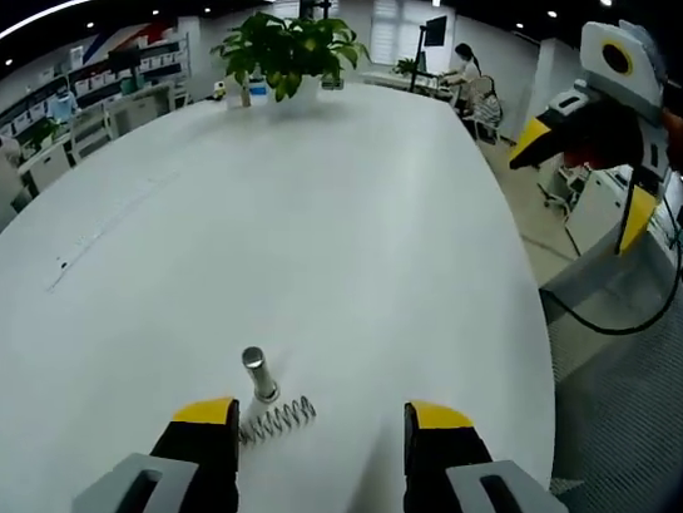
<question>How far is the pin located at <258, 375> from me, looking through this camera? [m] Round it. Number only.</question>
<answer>0.12</answer>
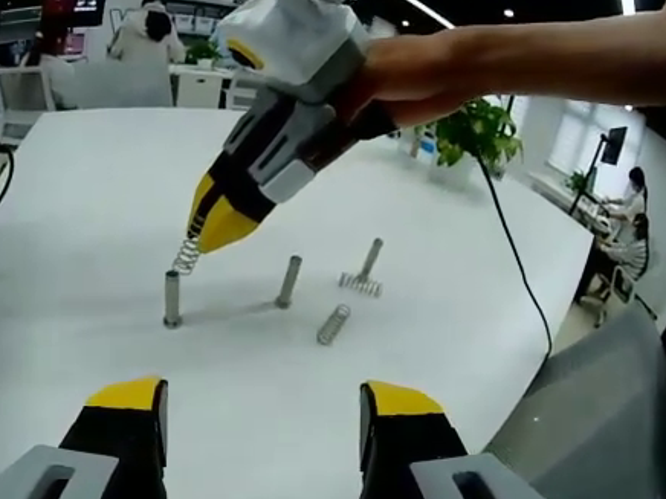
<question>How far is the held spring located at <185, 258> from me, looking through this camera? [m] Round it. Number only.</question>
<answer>0.22</answer>
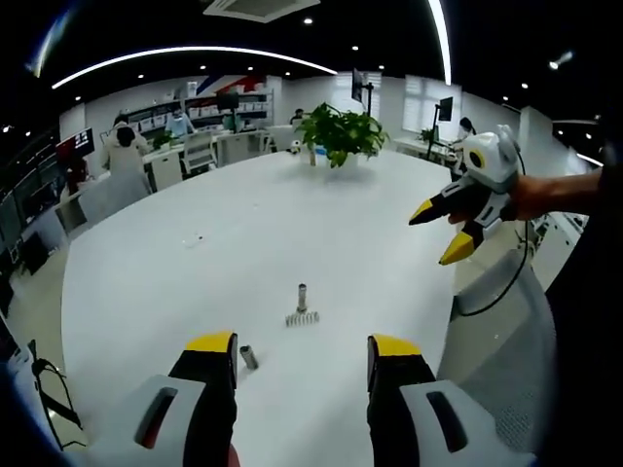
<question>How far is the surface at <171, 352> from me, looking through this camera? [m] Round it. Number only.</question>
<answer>0.23</answer>
